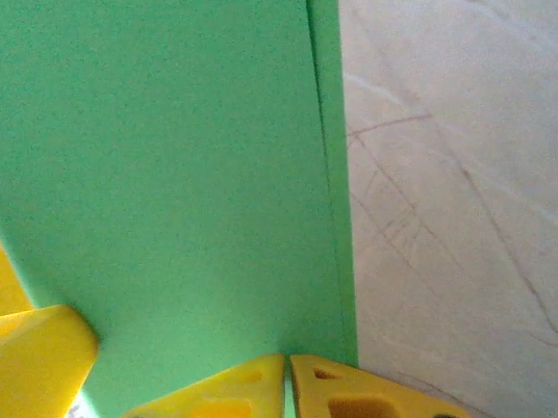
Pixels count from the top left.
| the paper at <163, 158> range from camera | 8 cm. |
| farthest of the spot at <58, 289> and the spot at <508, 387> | The spot at <58, 289>. |
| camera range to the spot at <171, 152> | 7 cm. |
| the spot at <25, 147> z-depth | 8 cm. |
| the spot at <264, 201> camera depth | 7 cm. |
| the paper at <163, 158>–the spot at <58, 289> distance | 5 cm. |
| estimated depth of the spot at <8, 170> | 9 cm. |
